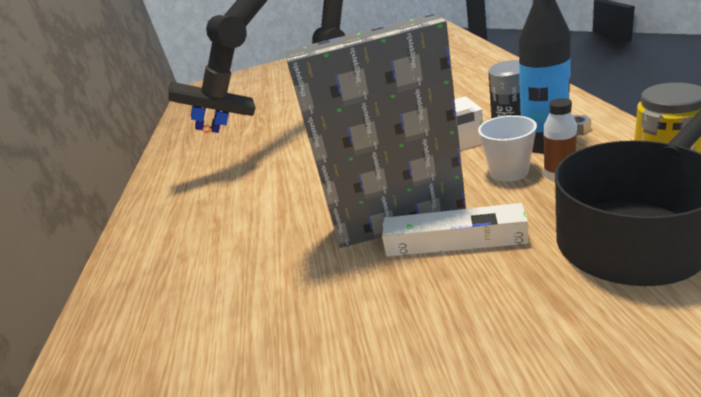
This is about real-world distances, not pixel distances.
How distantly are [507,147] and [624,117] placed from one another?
296mm

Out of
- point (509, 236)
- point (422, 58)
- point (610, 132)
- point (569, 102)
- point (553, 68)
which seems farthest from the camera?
point (610, 132)

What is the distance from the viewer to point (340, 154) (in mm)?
637

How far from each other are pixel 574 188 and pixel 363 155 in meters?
0.284

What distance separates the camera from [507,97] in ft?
2.898

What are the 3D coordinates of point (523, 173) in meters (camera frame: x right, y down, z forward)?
(0.273, -0.040, 0.760)

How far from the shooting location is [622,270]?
1.749 ft

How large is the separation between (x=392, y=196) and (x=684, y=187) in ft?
1.187

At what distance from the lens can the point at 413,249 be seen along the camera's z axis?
0.659 m

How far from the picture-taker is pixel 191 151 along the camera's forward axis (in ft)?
3.830

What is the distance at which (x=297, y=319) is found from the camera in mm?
605

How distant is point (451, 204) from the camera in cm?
70.2

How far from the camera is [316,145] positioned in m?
0.626

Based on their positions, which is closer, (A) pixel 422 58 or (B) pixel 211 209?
(A) pixel 422 58

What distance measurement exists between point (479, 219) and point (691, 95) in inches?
13.90

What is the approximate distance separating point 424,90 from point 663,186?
329mm

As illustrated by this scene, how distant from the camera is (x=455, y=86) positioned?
1.161 metres

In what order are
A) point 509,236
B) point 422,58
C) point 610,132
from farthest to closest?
point 610,132 > point 509,236 > point 422,58

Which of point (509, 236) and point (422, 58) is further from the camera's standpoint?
point (509, 236)

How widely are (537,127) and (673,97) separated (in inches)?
7.41

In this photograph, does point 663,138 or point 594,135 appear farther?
point 594,135

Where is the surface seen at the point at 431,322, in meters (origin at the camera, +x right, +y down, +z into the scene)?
(0.093, 0.143, 0.555)

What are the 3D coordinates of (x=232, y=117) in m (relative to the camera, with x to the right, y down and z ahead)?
(-0.321, -0.220, 1.315)
